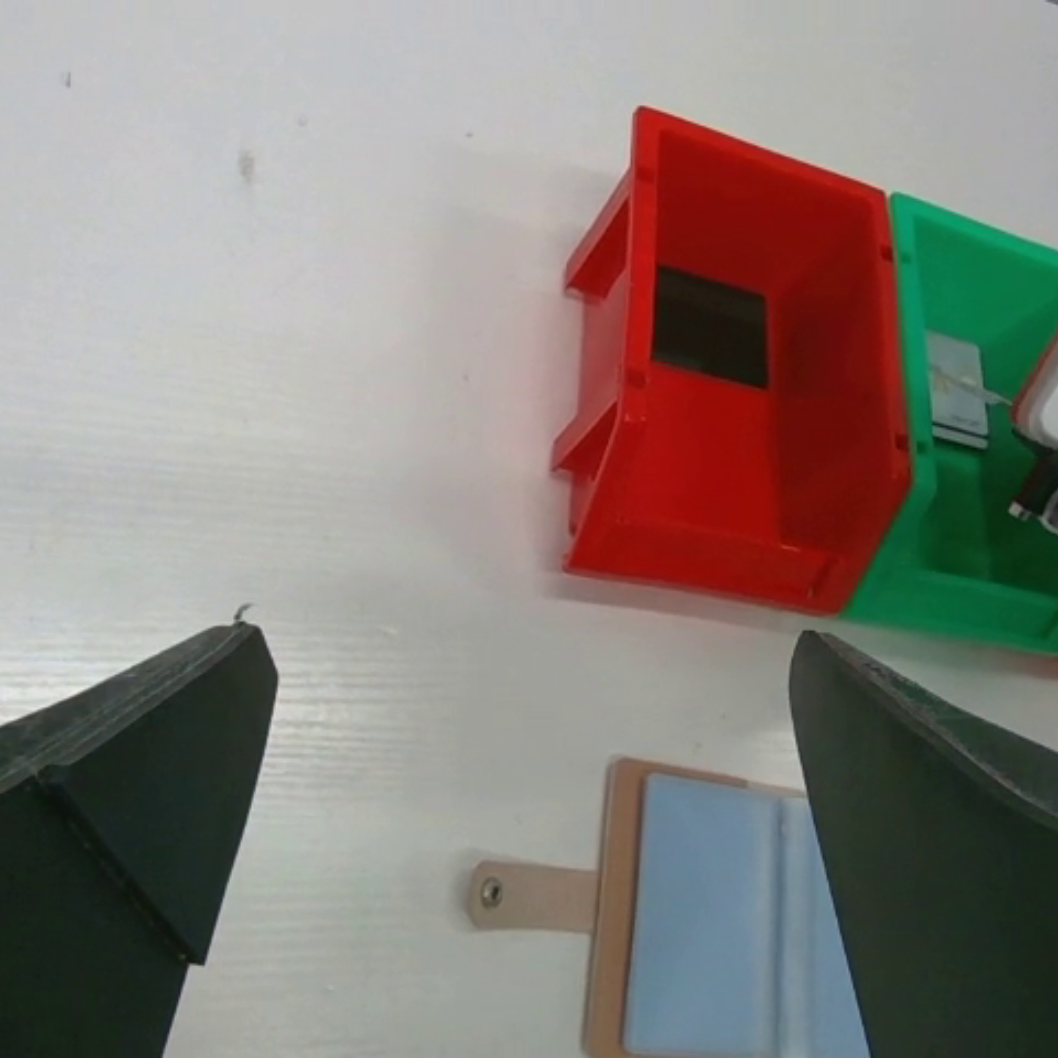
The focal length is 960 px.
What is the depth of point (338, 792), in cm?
33.1
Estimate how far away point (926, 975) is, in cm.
9.3
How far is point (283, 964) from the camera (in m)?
0.308
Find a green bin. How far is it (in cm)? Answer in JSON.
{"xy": [981, 594], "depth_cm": 40.2}
